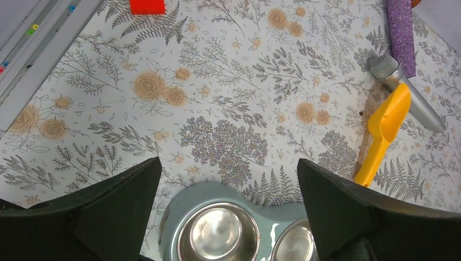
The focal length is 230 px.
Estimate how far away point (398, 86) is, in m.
0.445
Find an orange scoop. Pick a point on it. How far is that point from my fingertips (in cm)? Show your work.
Where the fingertips would meet: pixel (228, 162), depth: about 14.9 cm
Orange scoop: pixel (388, 117), depth: about 44.4 cm
Forward = object depth - fingertip depth = 44.4 - 14.9 = 29.5 cm
Right of the fingertips: about 30.3 cm
Down from the fingertips: about -4.9 cm
Distance = sqrt(forward^2 + right^2 + down^2) = sqrt(29.5^2 + 30.3^2 + (-4.9)^2) = 42.6 cm
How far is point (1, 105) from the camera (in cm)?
31.0
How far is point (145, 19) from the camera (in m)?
0.362
